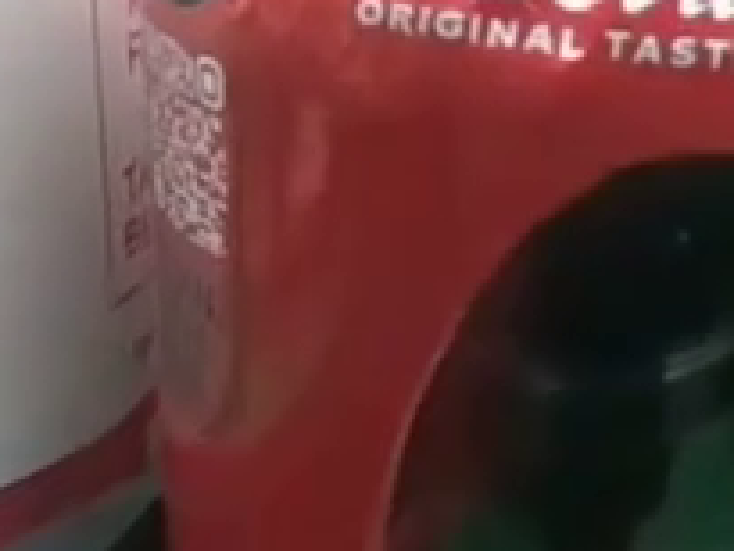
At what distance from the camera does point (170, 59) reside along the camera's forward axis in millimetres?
77

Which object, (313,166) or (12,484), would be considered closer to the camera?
(313,166)

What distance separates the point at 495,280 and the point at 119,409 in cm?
5.4

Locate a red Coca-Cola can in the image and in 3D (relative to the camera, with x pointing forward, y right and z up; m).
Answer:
(628,241), at (0.066, 0.015, 0.002)

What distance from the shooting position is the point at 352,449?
0.076 meters

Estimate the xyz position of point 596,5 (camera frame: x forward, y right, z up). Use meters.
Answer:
(0.062, 0.012, 0.015)

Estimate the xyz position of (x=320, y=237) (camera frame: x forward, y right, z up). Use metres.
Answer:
(0.071, -0.003, 0.002)

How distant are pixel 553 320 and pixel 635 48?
0.055 feet

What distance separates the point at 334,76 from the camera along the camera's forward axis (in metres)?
0.067

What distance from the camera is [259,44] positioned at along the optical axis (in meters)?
0.069

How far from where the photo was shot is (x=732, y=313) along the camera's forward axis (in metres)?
0.068

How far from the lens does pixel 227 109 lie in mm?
72

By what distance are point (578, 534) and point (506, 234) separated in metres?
0.022

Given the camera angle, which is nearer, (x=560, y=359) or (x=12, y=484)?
(x=560, y=359)

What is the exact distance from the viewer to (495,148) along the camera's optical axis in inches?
2.57

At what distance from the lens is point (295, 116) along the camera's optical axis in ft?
0.225
